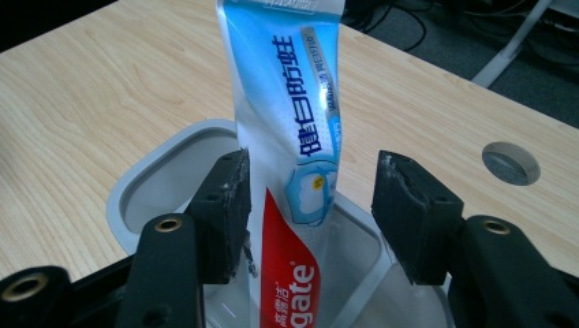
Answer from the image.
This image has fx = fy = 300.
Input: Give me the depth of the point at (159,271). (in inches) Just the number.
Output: 2.2
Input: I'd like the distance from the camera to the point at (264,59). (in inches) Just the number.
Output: 3.9
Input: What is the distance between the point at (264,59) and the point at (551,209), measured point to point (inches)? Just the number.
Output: 11.1
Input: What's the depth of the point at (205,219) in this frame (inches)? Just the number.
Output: 2.8
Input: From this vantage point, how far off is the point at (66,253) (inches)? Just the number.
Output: 9.2
